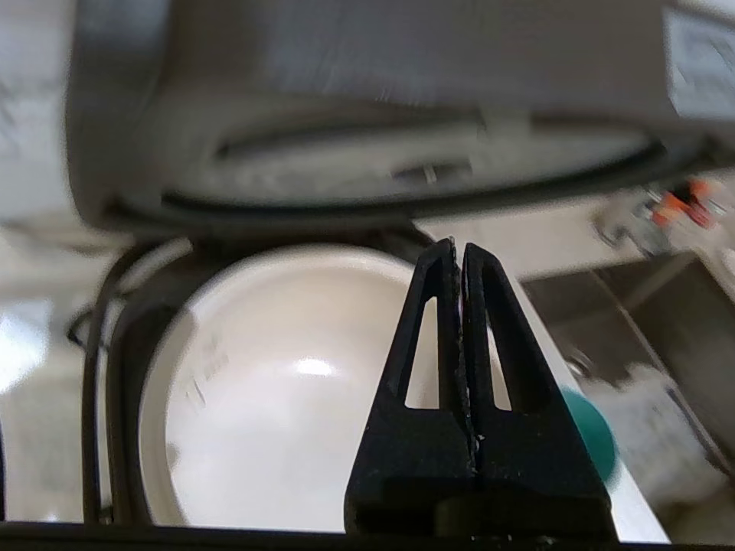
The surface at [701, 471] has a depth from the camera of 84.6 cm.
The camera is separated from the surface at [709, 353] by 90.2 cm.
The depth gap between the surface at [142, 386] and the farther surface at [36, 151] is 8.4 cm.
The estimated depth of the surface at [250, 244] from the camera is 37.5 cm.
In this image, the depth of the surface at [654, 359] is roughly 97.5 cm.
